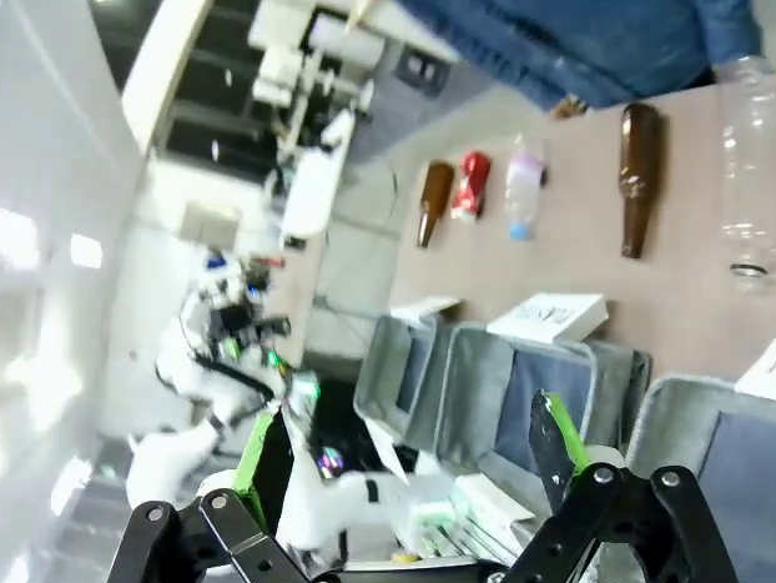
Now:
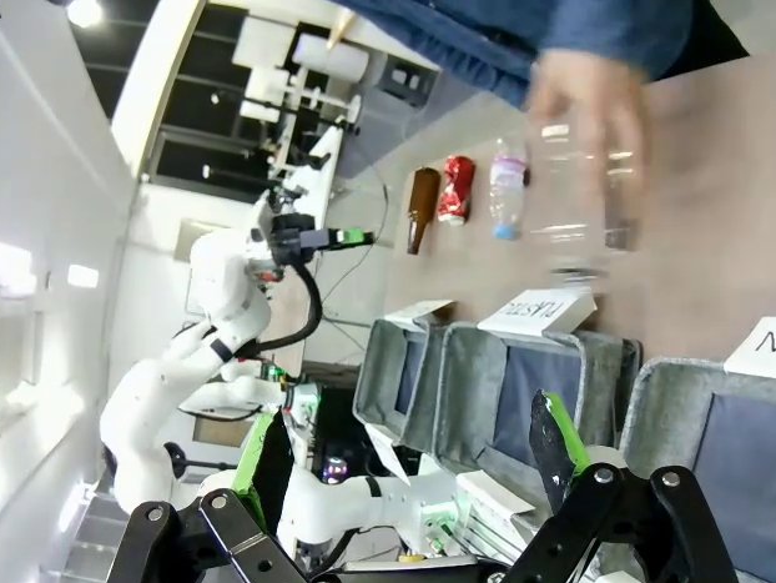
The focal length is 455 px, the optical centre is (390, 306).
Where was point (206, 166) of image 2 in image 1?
[215, 144]
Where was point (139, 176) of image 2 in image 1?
[147, 153]
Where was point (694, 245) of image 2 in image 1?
[711, 261]
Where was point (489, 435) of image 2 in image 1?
[491, 438]
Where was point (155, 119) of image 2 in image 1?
[166, 96]
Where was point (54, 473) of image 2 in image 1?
[49, 449]
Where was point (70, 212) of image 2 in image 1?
[77, 188]
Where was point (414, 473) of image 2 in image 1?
[411, 471]
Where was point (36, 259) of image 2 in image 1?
[41, 233]
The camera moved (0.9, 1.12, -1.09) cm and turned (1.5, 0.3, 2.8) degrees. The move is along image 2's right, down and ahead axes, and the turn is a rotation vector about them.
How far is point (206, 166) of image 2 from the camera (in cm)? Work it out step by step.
Same point in image 1: (215, 144)
Lens distortion: too large to triangulate
Estimated depth ≈ 529.9 cm
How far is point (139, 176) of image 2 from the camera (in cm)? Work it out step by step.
Same point in image 1: (147, 153)
Lens distortion: too large to triangulate
Estimated depth ≈ 491.8 cm
